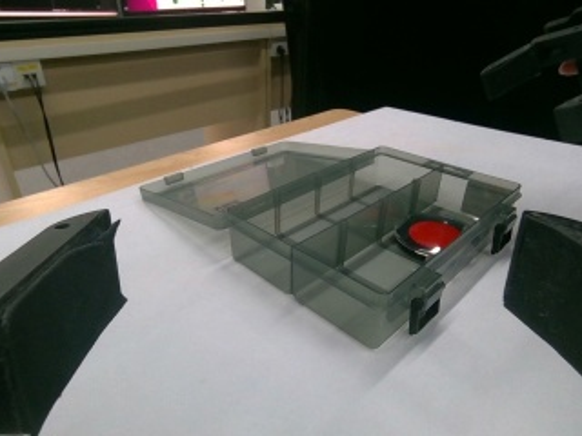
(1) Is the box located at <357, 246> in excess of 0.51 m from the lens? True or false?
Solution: false
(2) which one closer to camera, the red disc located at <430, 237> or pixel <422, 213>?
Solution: Looks like the red disc located at <430, 237>.
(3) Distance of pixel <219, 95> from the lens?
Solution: It's about 1.645 m away.
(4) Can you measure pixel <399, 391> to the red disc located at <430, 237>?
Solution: Around 0.141 m.
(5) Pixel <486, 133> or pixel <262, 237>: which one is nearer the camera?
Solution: Closer: pixel <262, 237>
